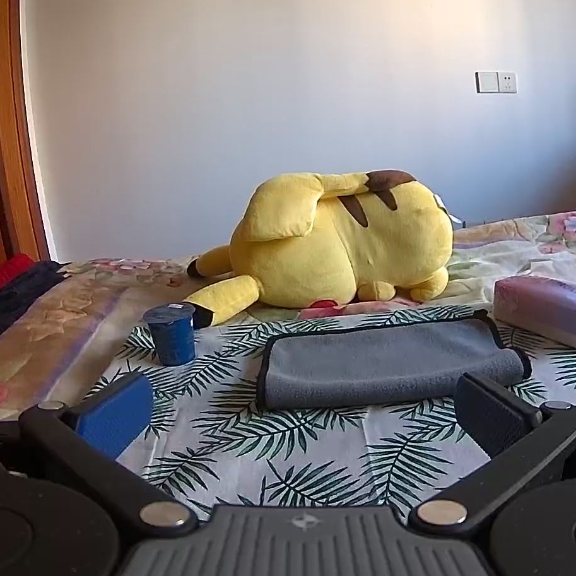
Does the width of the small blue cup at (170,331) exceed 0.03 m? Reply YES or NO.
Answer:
YES
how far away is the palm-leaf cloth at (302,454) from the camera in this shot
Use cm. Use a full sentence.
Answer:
The camera sees the palm-leaf cloth at (302,454) at a depth of 40 cm.
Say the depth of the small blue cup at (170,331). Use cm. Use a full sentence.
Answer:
In this image, the depth of the small blue cup at (170,331) is roughly 56 cm.
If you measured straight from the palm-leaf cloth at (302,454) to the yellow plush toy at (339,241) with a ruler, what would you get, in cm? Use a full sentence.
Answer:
The actual distance between the palm-leaf cloth at (302,454) and the yellow plush toy at (339,241) is close to 43 cm.
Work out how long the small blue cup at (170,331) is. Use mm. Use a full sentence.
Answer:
Measured along its longest side, the small blue cup at (170,331) is about 81 mm.
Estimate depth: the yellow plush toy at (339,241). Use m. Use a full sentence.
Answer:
The yellow plush toy at (339,241) is at a depth of 0.78 m.
